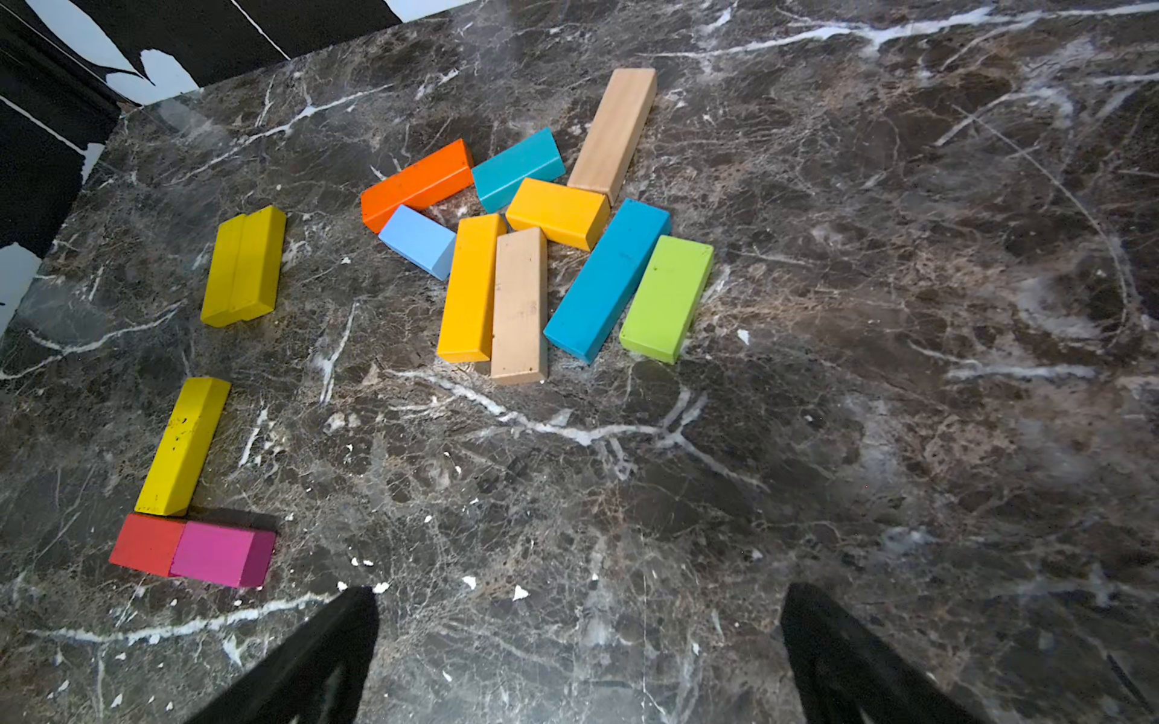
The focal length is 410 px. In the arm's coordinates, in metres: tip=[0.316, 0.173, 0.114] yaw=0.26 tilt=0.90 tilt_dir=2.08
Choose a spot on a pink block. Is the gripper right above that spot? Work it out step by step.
Pink block: pixel (223, 556)
Where the gripper would land: (641, 580)
Offset right in the picture ≈ -0.245 m
Offset up in the picture ≈ 0.005 m
Picture right, in the arm's axes = (cos(yaw), sin(yaw)) = (cos(0.26), sin(0.26)) = (0.966, 0.257)
Picture up, in the arm's axes = (-sin(yaw), cos(yaw)) = (-0.257, 0.966)
Move = offset right × picture right + offset up × picture up = -0.245 × (0.966, 0.257) + 0.005 × (-0.257, 0.966) = (-0.238, -0.058) m
New position = tip + move = (0.316, 0.173) + (-0.238, -0.058) = (0.078, 0.115) m
Length of the move = √((-0.238)² + (-0.058)²) = 0.245 m
Lined up (within 0.02 m)? 0.245 ≥ 0.02, so no
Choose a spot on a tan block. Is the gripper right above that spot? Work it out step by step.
Tan block: pixel (521, 252)
Where the gripper would land: (641, 580)
Offset right in the picture ≈ -0.062 m
Offset up in the picture ≈ 0.168 m
Picture right, in the arm's axes = (cos(yaw), sin(yaw)) = (cos(0.26), sin(0.26)) = (0.966, 0.257)
Picture up, in the arm's axes = (-sin(yaw), cos(yaw)) = (-0.257, 0.966)
Move = offset right × picture right + offset up × picture up = -0.062 × (0.966, 0.257) + 0.168 × (-0.257, 0.966) = (-0.103, 0.146) m
New position = tip + move = (0.316, 0.173) + (-0.103, 0.146) = (0.213, 0.319) m
Length of the move = √((-0.103)² + 0.146²) = 0.179 m
Lined up (within 0.02 m)? 0.179 ≥ 0.02, so no
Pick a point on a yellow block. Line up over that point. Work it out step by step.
Yellow block: pixel (166, 493)
Where the gripper would land: (641, 580)
Offset right in the picture ≈ -0.312 m
Offset up in the picture ≈ 0.041 m
Picture right, in the arm's axes = (cos(yaw), sin(yaw)) = (cos(0.26), sin(0.26)) = (0.966, 0.257)
Picture up, in the arm's axes = (-sin(yaw), cos(yaw)) = (-0.257, 0.966)
Move = offset right × picture right + offset up × picture up = -0.312 × (0.966, 0.257) + 0.041 × (-0.257, 0.966) = (-0.312, -0.041) m
New position = tip + move = (0.316, 0.173) + (-0.312, -0.041) = (0.004, 0.132) m
Length of the move = √((-0.312)² + (-0.041)²) = 0.315 m
Lined up before moving (within 0.02 m)? 0.315 ≥ 0.02, so no
